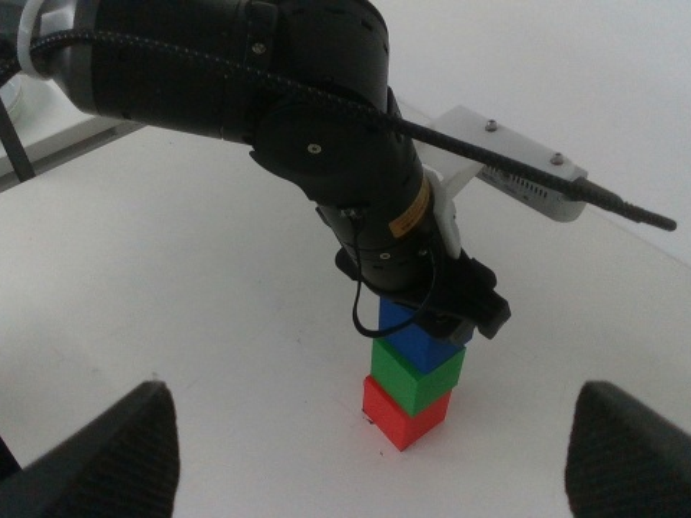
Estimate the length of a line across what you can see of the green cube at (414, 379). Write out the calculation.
Actual span: about 6.2 cm
Edges: (374, 375), (455, 384)
Apparent span = sqrt((455 - 374)^2 + (384 - 375)^2) = 81 px
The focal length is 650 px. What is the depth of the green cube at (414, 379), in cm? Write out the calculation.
Distance = focal length * actual span / apparent span = 650 * 6.2 / 81 = 49.8 cm
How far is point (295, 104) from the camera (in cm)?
24.8
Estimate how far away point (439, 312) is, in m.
0.38
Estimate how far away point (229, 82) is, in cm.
24.5
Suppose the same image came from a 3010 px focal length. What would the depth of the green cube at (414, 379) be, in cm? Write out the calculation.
Distance = focal length * actual span / apparent span = 3010 * 6.2 / 81 = 230.4 cm
